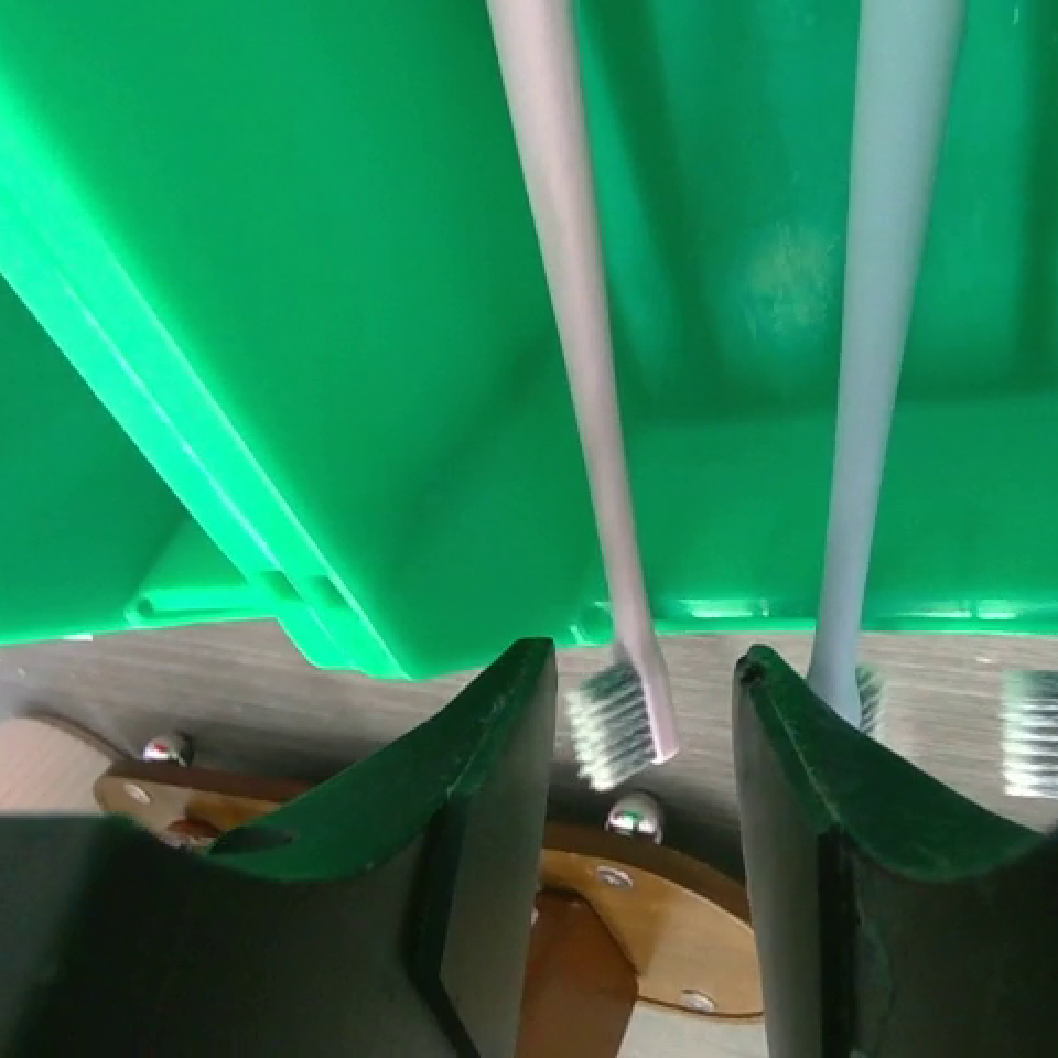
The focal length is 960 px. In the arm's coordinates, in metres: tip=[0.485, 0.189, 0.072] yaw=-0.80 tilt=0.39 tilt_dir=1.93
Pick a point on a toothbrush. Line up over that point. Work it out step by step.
Toothbrush: at (618, 706)
Where the gripper would land: (637, 656)
Error right in the image ≈ -0.001 m
Error up in the image ≈ -0.006 m
Image right, in the arm's axes = (cos(yaw), sin(yaw)) = (cos(-0.80), sin(-0.80)) = (0.697, -0.717)
Image up, in the arm's axes = (-sin(yaw), cos(yaw)) = (0.717, 0.697)
Move = error right × image right + error up × image up = -0.001 × (0.697, -0.717) + (-0.006) × (0.717, 0.697) = (-0.005, -0.003) m
Goal = tip + move = (0.485, 0.189) + (-0.005, -0.003) = (0.480, 0.186) m
Length of the move = √((-0.005)² + (-0.003)²) = 0.006 m
Lined up before moving (within 0.02 m)? 0.006 < 0.02, so yes
